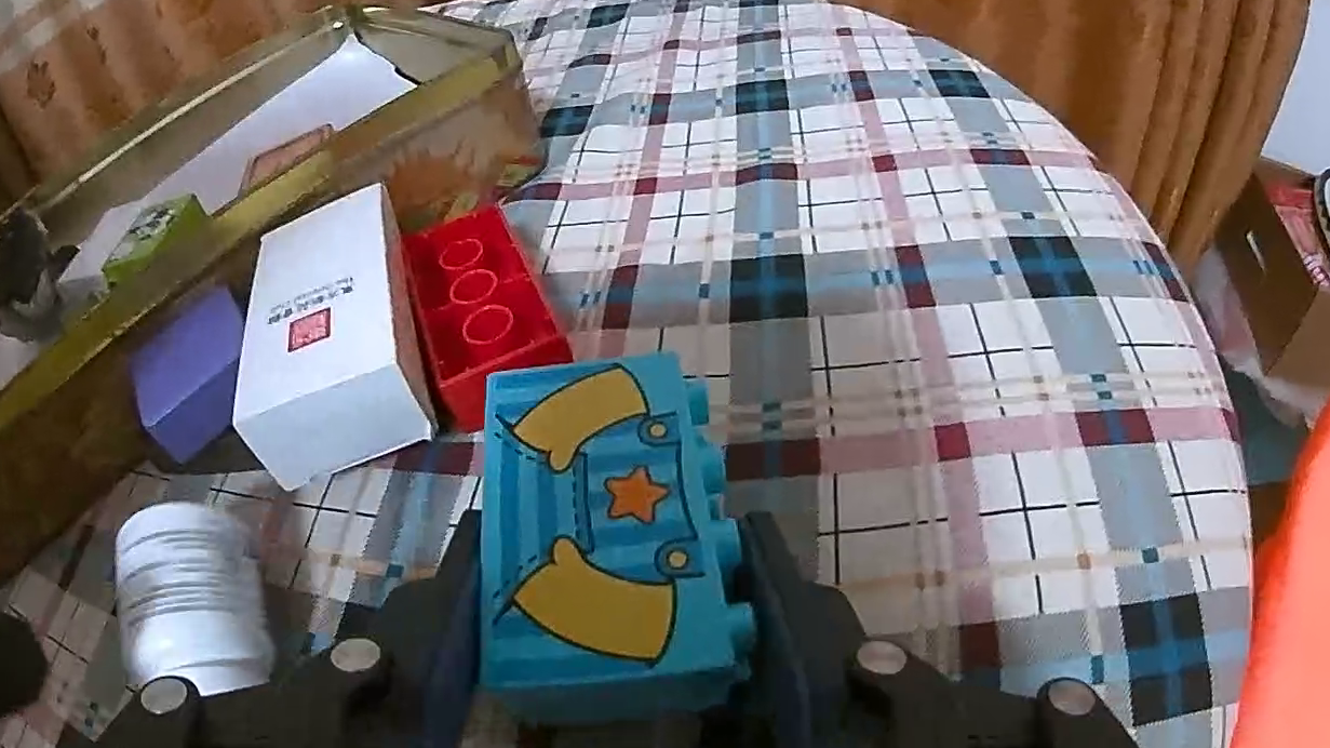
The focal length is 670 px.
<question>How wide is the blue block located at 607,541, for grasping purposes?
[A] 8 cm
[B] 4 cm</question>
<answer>B</answer>
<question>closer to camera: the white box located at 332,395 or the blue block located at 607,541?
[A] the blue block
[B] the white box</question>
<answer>A</answer>
